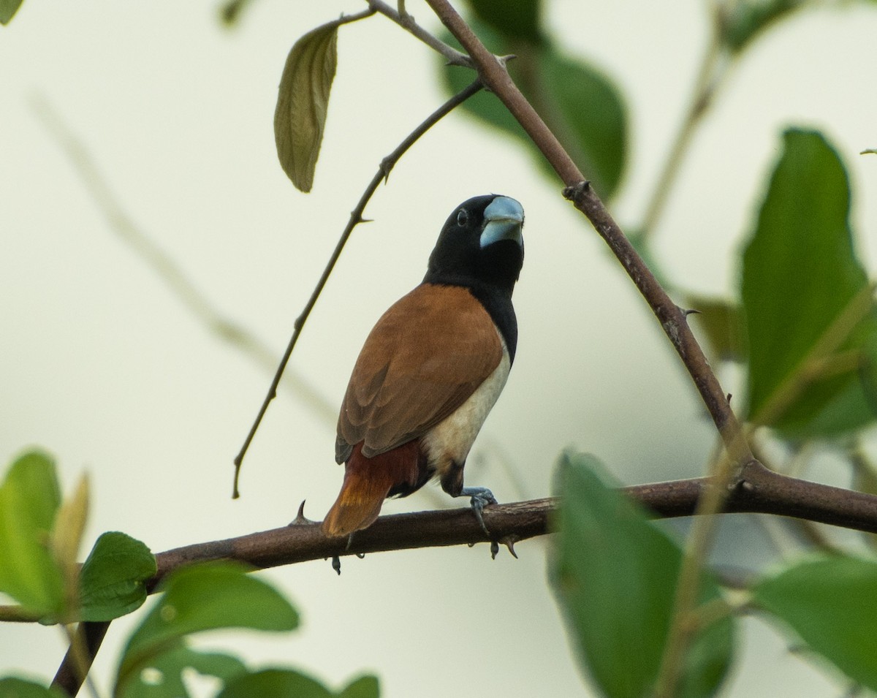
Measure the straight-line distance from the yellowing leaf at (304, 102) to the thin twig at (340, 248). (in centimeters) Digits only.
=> 4.2
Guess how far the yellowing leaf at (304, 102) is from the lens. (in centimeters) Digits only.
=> 47.2
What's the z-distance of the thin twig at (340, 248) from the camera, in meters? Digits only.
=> 0.486
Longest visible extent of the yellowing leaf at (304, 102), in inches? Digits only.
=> 1.7
